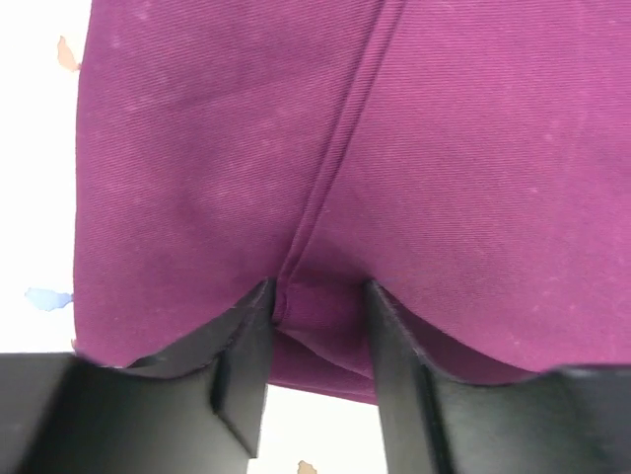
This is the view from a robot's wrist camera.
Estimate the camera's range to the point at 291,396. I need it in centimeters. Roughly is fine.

17 cm

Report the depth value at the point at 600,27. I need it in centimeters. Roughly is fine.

11 cm

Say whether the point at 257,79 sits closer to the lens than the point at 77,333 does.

yep

